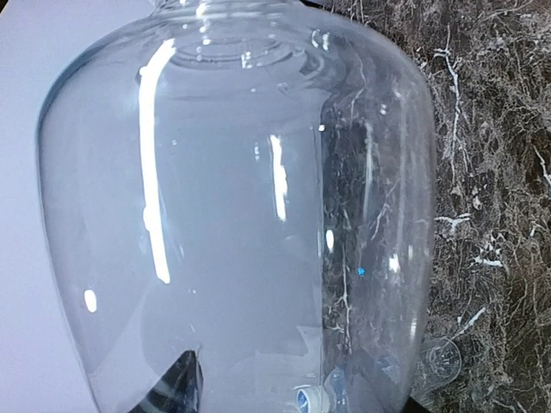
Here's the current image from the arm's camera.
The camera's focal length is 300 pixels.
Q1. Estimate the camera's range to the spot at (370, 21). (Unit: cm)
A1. The depth is 48.6 centimeters.

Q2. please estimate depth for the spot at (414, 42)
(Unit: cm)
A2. Somewhere near 38.0 centimeters.

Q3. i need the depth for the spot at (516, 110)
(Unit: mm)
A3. 232 millimeters, roughly.

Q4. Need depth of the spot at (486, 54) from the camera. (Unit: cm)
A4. Roughly 25.9 centimeters.

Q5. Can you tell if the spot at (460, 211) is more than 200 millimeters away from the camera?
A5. Yes.

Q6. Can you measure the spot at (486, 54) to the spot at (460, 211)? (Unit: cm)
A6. About 20.2 centimeters apart.

